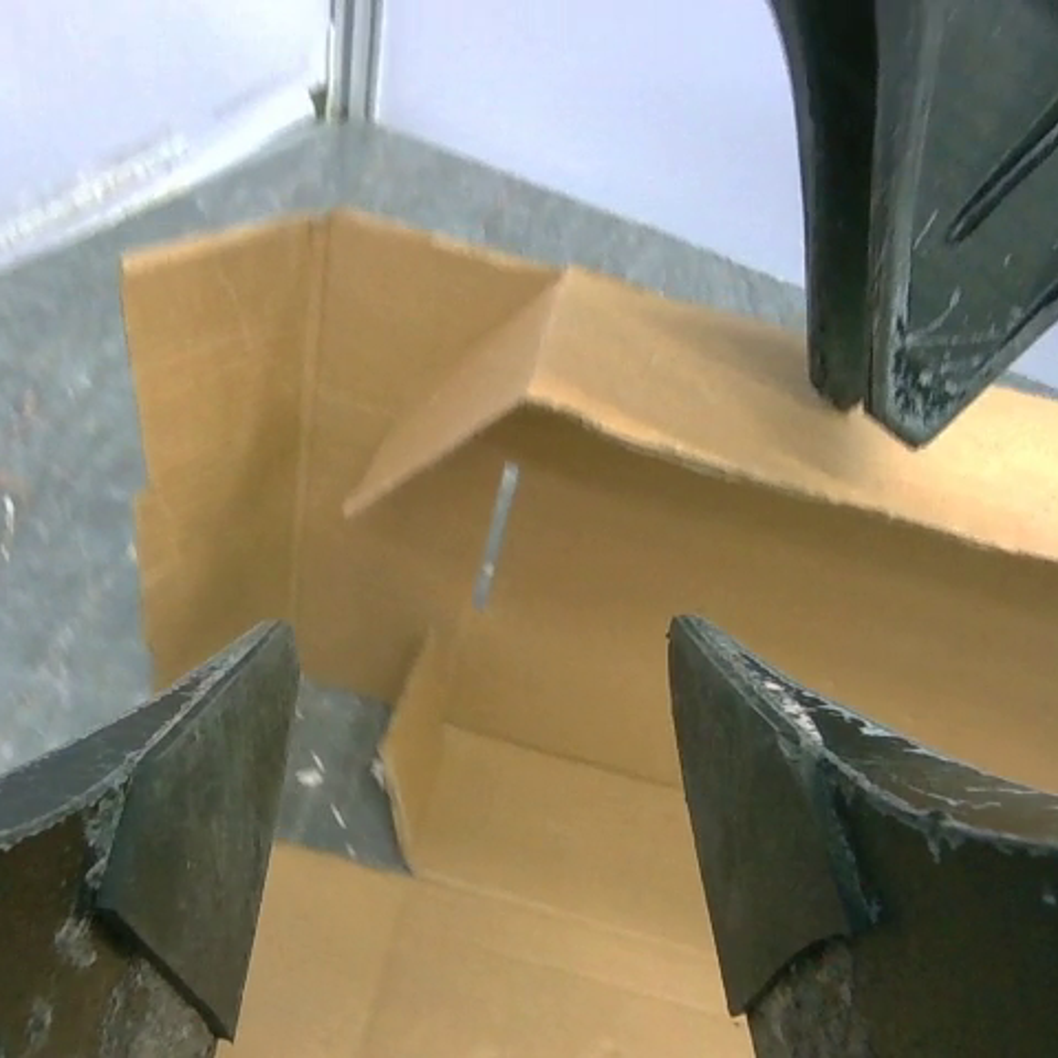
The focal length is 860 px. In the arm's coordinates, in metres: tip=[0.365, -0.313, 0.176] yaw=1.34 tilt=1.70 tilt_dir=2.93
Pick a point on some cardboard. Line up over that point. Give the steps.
Cardboard: pixel (347, 373)
Spot straight below the gripper: (405, 977)
Offset right in the picture: about -0.033 m
Offset up in the picture: about 0.119 m
Picture right, in the arm's axes = (cos(yaw), sin(yaw)) = (cos(1.34), sin(1.34)) = (0.229, 0.973)
Picture up, in the arm's axes = (-sin(yaw), cos(yaw)) = (-0.973, 0.229)
Move = offset right * picture right + offset up * picture up = -0.033 * (0.229, 0.973) + 0.119 * (-0.973, 0.229) = (-0.123, -0.005) m
Target = tip + move = (0.365, -0.313) + (-0.123, -0.005) = (0.242, -0.318) m
Distance to move = sqrt((-0.123)^2 + (-0.005)^2) = 0.123 m
Lined up before the move (within 0.02 m)? 0.123 >= 0.02, so no
